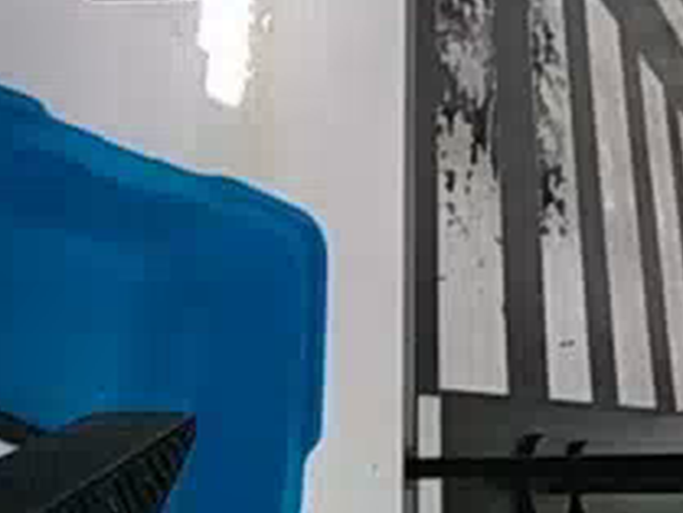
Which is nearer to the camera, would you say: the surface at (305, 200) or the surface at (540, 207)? The surface at (305, 200)
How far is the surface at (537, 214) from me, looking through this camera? About 265.4 cm
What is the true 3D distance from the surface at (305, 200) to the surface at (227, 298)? About 12.4 cm
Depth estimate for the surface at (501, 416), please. About 219.2 cm
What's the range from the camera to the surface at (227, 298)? About 39.9 cm
